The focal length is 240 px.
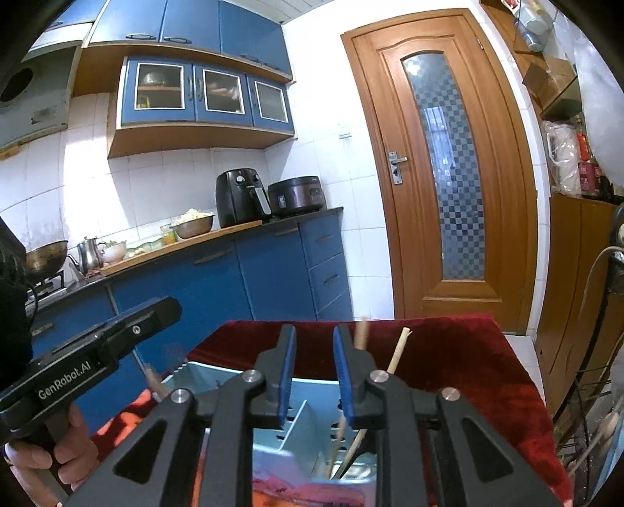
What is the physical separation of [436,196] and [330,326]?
39.47 inches

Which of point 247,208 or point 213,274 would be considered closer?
point 213,274

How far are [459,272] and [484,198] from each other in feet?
1.393

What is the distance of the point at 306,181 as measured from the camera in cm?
124.8

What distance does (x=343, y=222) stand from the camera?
1430 millimetres

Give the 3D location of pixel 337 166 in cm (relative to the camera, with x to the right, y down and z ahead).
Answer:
(14.8, -62.0, 132.6)

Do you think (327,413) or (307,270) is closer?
(327,413)

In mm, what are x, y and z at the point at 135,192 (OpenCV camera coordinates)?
(-865, -383, 887)

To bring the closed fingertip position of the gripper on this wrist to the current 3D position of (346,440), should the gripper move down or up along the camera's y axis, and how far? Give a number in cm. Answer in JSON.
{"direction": "down", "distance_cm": 10.9}

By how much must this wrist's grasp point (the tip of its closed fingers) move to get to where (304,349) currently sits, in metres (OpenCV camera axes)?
(-0.014, 0.096, 0.260)

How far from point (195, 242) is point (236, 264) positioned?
20.0 centimetres

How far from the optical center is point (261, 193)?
3.489 feet

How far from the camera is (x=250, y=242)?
88.2 centimetres

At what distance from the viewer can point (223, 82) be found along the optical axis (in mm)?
902

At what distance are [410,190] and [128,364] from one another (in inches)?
55.59

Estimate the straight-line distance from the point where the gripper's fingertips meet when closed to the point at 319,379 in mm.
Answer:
214

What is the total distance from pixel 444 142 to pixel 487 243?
22.17 inches

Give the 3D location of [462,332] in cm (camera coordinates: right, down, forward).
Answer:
(24.0, 9.9, 32.0)

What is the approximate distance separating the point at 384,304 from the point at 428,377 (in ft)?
4.083

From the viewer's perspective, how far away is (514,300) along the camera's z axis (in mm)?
944

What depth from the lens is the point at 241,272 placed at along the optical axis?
85.6 centimetres

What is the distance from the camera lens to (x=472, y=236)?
1.030m

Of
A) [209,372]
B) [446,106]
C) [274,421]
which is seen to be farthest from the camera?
[446,106]

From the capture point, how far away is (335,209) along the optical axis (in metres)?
1.333

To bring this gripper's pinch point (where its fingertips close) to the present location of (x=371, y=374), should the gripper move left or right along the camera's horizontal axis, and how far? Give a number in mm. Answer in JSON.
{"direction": "right", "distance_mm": 21}

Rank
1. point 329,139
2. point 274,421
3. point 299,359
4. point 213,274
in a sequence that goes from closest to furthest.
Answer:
1. point 274,421
2. point 299,359
3. point 213,274
4. point 329,139

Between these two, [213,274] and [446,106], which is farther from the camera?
[446,106]
